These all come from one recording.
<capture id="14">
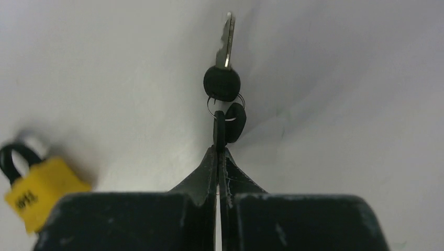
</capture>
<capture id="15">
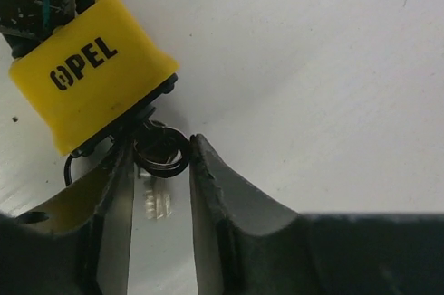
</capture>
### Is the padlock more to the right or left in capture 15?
left

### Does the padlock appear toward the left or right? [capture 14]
left

